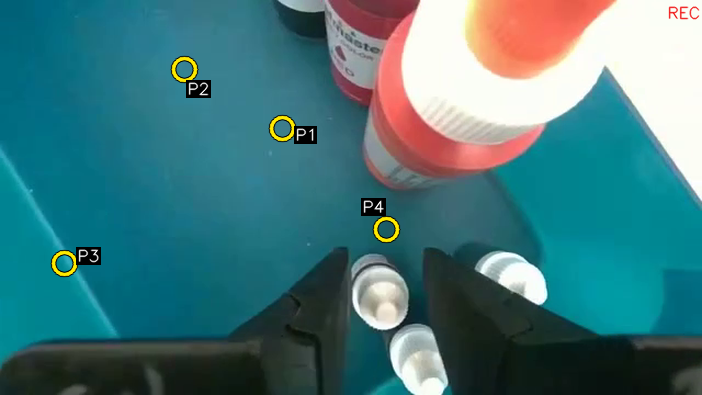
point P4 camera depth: 14.6 cm
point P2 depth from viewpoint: 14.8 cm
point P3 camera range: 14.6 cm
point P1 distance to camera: 14.7 cm
